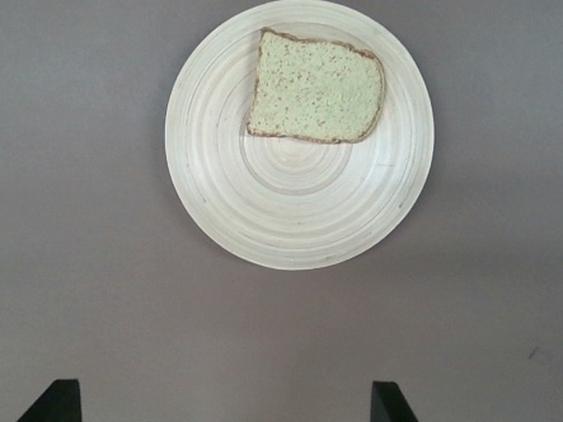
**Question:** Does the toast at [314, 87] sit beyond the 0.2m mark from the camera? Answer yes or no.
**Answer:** yes

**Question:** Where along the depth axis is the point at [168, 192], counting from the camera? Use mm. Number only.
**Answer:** 613

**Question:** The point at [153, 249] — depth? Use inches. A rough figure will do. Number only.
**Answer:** 25

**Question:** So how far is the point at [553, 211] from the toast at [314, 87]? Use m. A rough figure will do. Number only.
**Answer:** 0.33

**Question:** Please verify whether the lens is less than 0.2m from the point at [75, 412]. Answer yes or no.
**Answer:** yes

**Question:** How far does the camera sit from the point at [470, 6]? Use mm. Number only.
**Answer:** 570

